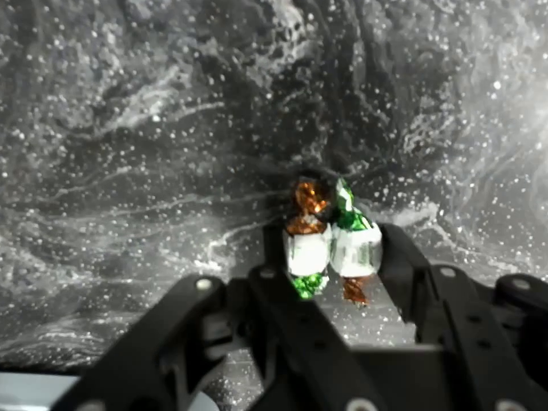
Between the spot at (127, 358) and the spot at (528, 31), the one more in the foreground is the spot at (127, 358).
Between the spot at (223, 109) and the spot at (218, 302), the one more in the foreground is the spot at (218, 302).
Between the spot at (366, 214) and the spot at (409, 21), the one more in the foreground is the spot at (409, 21).
